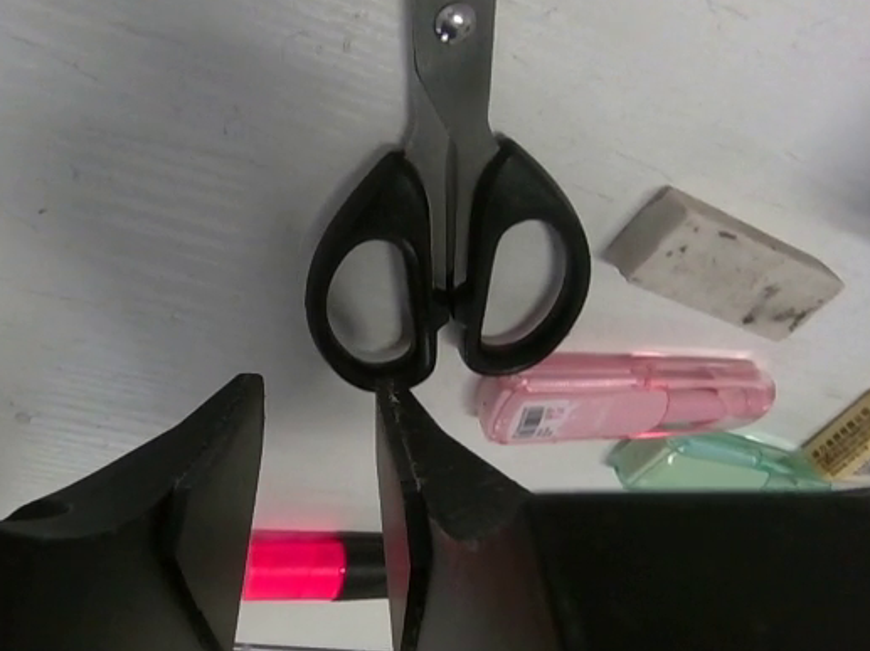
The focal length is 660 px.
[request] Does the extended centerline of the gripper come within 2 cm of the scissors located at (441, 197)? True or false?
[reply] false
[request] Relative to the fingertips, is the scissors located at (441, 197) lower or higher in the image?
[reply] higher
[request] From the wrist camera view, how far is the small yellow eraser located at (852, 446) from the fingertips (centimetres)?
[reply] 17.8 cm
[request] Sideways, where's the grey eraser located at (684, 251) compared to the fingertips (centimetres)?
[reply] right 8.0 cm
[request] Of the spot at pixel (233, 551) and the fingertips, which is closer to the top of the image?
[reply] the fingertips
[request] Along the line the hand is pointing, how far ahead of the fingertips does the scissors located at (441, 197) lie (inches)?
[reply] 0.9 in
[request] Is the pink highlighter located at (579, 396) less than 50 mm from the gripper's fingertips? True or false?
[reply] false
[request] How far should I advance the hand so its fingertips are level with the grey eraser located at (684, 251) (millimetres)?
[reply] 20 mm
